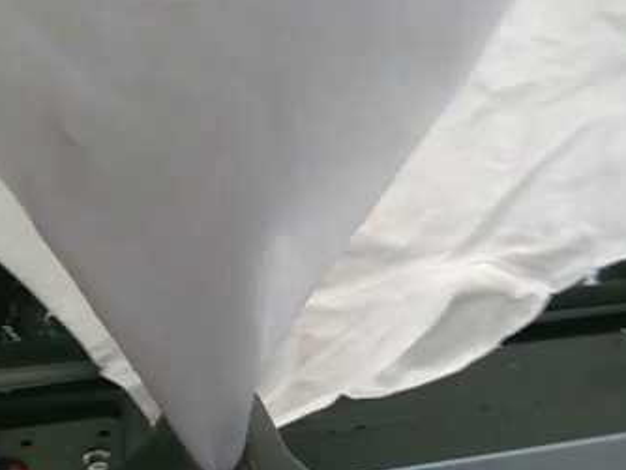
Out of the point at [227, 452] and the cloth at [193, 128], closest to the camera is the point at [227, 452].
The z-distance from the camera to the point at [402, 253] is 341 millimeters.
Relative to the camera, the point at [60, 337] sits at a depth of 328 millimeters.
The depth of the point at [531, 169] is 338 millimeters.
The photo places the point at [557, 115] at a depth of 323 millimeters.
